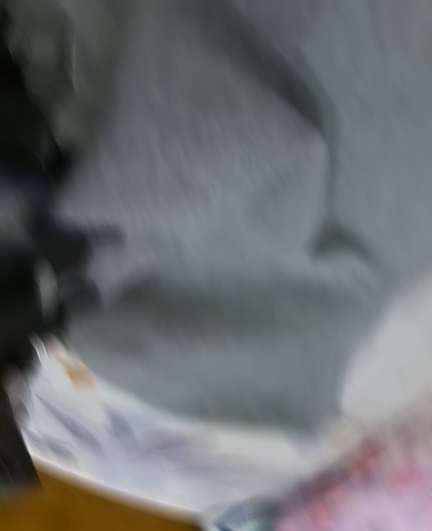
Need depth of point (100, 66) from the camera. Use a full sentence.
The range from the camera to point (100, 66) is 13.5 cm.
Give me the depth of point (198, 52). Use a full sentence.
The photo places point (198, 52) at a depth of 12.1 cm.
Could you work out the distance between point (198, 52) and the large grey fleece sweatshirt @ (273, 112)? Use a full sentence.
The segment joining point (198, 52) and the large grey fleece sweatshirt @ (273, 112) has a length of 3.9 cm.
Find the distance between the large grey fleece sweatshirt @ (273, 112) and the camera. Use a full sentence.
Measured from the camera, the large grey fleece sweatshirt @ (273, 112) is 12.8 cm away.
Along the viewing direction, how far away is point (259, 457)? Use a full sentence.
As far as I can tell, point (259, 457) is 45.5 cm from the camera.
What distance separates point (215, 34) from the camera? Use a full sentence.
The distance between the lens and point (215, 34) is 12.0 cm.
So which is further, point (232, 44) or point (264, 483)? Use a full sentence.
From the camera's viewpoint, the farther of point (232, 44) and point (264, 483) is point (264, 483).
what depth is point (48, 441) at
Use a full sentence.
The estimated depth of point (48, 441) from the camera is 63.5 cm.
